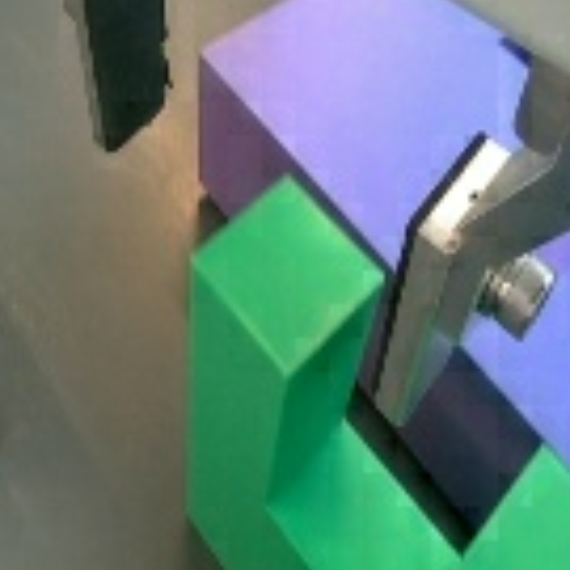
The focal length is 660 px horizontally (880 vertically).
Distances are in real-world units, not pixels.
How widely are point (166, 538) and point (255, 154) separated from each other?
0.353 feet

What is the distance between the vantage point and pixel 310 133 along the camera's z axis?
0.768 ft

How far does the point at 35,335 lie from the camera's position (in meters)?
0.244

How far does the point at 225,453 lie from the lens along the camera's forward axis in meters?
0.170

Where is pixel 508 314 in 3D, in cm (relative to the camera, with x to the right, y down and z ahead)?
(4.1, 0.4, 12.6)

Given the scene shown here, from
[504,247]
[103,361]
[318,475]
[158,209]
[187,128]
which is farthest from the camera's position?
[187,128]

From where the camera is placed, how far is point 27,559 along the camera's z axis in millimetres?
202

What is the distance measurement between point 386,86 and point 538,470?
0.485 feet

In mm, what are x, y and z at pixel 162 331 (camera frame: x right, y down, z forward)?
(-47, 14, 252)

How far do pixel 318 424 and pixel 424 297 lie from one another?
49mm

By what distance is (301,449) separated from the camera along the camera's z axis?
16.2 centimetres

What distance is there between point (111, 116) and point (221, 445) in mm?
67

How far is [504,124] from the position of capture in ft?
0.813

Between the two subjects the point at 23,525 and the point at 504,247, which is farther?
the point at 23,525

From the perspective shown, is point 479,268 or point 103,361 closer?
point 479,268

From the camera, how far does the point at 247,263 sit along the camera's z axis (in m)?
0.142

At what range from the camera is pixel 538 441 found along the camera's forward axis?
0.187m

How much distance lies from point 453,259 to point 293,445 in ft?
0.189

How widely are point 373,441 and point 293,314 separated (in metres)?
0.114

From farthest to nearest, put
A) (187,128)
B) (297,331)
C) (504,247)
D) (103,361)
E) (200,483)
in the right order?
1. (187,128)
2. (103,361)
3. (200,483)
4. (297,331)
5. (504,247)

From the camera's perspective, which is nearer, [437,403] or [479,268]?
[479,268]

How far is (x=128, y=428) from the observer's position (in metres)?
0.230

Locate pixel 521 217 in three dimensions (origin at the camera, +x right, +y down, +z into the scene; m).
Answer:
(0.036, -0.007, 0.105)
